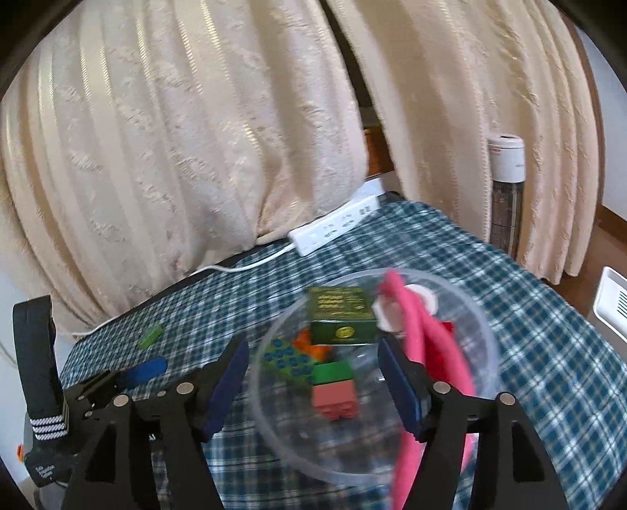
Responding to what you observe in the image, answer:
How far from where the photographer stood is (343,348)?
24.7 cm

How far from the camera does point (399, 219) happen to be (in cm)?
42.6

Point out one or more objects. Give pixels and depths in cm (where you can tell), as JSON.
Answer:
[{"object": "tower heater", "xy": [506, 188], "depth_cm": 39.5}, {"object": "dark green box", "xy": [339, 320], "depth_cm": 21.6}, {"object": "clear plastic bowl", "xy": [484, 345]}, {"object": "white disc", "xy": [424, 296]}]

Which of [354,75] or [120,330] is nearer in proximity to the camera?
[354,75]

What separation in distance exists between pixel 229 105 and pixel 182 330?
0.418 m

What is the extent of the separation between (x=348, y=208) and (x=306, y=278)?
16.2cm

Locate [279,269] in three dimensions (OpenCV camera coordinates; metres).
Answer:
(-0.064, -0.011, 0.425)

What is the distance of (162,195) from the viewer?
418 mm

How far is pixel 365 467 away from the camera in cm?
14.2

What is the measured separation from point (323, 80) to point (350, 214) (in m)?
0.250

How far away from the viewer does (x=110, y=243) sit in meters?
0.426

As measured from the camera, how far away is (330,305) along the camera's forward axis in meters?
0.236

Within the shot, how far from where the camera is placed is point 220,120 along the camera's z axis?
1.112 feet

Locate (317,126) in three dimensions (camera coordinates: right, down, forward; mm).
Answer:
(3, -223, 310)

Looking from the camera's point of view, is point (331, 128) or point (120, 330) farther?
point (120, 330)

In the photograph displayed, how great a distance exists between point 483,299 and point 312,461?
0.781 feet

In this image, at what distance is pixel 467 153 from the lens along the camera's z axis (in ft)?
1.184
